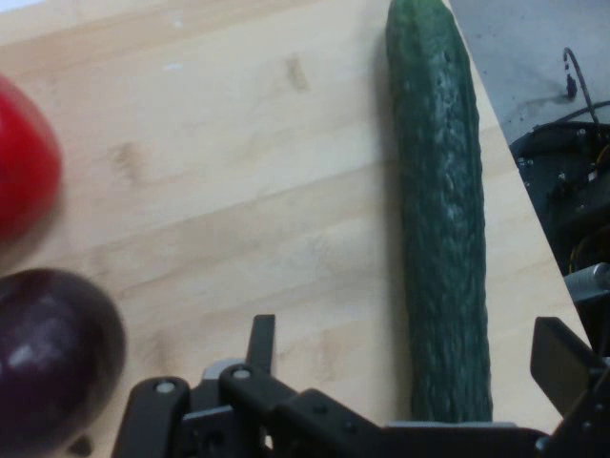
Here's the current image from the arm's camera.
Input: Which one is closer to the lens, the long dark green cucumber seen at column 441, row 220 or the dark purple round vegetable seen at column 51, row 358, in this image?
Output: dark purple round vegetable
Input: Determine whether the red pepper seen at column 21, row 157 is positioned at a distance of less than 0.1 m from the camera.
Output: No.
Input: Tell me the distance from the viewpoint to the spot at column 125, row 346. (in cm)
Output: 24.0
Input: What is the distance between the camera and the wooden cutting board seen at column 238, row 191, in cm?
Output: 28.7
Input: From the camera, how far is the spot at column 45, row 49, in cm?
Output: 29.8
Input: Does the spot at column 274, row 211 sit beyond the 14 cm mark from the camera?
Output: Yes.
